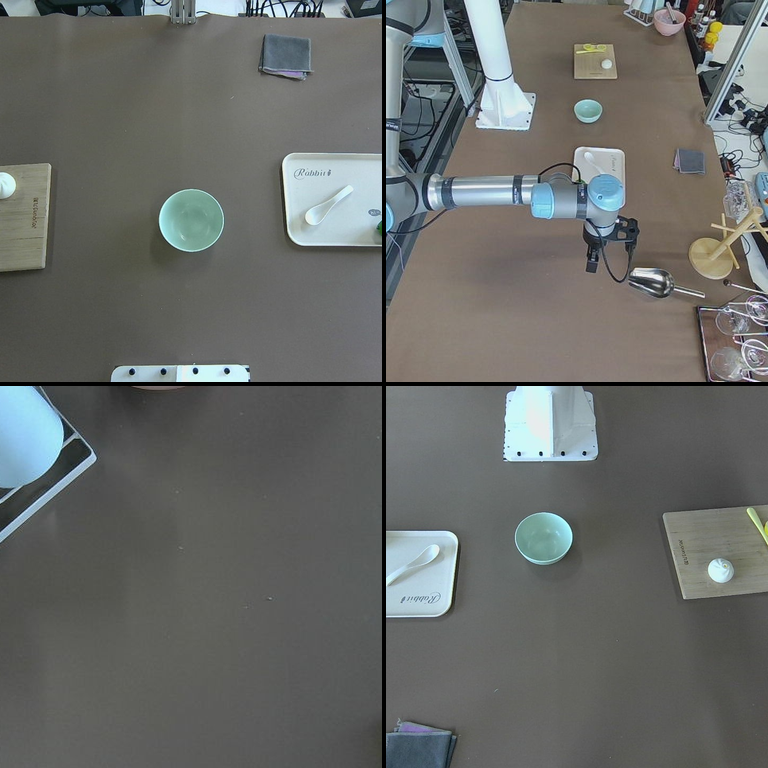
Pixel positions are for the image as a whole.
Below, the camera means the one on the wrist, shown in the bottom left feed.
* **farther from viewpoint the point at <44, 402> vs the point at <71, 641>:** the point at <71, 641>
* **depth reading for the cup rack seen at <10, 528>:** 40cm
* **the cup rack seen at <10, 528> to the point at <71, 641> dist:** 12cm
* **the point at <378, 548> distance from lens:** 40cm
* **the point at <74, 566> range from camera:** 40cm
